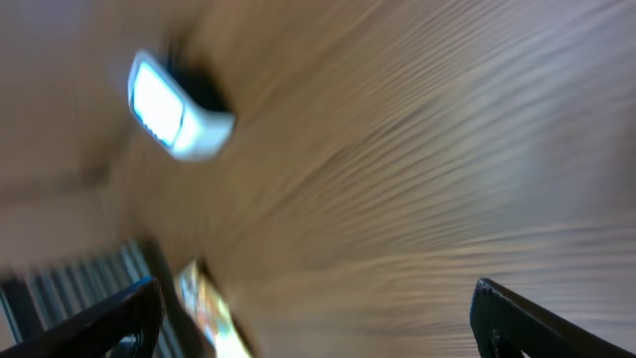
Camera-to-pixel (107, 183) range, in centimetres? 93.8
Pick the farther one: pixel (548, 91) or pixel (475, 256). pixel (475, 256)
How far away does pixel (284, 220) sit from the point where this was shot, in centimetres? 42.5
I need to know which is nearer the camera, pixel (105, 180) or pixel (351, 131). pixel (351, 131)
